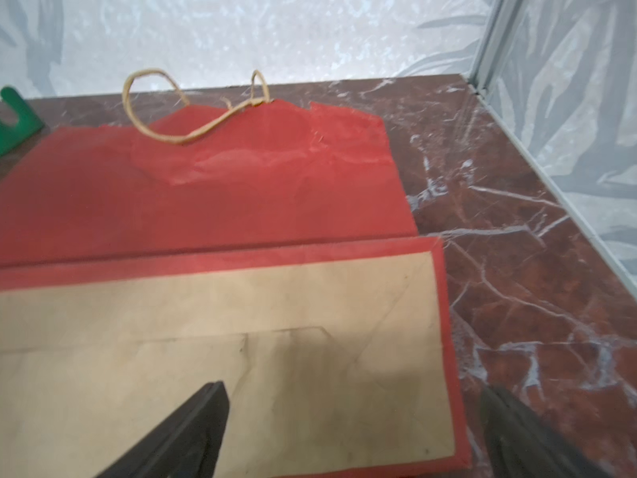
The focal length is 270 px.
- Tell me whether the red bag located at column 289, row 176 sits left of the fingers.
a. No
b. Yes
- b
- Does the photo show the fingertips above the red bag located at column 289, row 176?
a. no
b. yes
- a
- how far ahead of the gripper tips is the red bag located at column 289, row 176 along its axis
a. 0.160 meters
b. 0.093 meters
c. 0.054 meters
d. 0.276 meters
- a
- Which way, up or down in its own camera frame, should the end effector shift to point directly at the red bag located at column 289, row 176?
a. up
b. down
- a
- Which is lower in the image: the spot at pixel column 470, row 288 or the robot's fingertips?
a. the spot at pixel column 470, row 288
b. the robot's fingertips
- b
